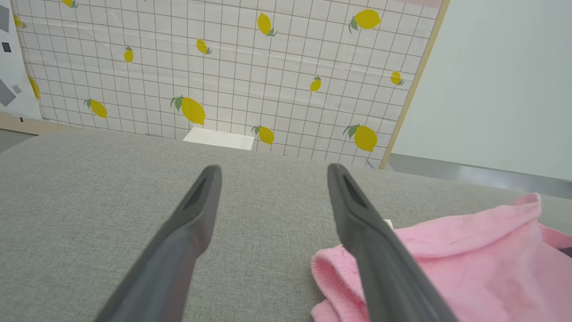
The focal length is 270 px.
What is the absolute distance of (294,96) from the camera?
83.0 centimetres

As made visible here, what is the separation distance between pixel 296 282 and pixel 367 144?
0.757m

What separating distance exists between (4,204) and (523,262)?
47.8 centimetres

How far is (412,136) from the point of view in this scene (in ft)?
3.478

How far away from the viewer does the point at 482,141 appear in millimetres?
1074

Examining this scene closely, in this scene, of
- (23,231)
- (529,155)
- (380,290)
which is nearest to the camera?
(380,290)

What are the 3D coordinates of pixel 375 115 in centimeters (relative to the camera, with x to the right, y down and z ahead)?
(28.1, -14.4, 85.9)

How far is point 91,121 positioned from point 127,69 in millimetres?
263

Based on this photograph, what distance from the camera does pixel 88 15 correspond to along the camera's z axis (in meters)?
0.701

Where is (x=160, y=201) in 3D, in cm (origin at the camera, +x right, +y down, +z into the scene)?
(-13.1, 4.2, 26.7)

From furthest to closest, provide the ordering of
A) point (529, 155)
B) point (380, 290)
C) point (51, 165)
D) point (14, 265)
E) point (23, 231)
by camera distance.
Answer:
point (529, 155) > point (51, 165) > point (23, 231) > point (14, 265) > point (380, 290)

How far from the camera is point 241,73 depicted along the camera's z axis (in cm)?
79.4

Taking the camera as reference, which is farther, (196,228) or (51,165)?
(51,165)

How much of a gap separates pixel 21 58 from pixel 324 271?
113.1cm

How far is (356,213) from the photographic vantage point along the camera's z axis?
8.1 centimetres

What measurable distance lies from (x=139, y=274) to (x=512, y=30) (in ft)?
3.908

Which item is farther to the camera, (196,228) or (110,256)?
(110,256)

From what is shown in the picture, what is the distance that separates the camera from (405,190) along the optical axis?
0.376 metres

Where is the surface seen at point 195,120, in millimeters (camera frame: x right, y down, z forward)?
(-307, -140, 877)

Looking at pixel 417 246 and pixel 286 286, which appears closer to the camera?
pixel 286 286

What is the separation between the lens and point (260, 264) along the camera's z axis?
224 millimetres

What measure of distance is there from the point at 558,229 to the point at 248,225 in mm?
399

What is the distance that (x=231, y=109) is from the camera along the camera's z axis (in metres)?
0.854
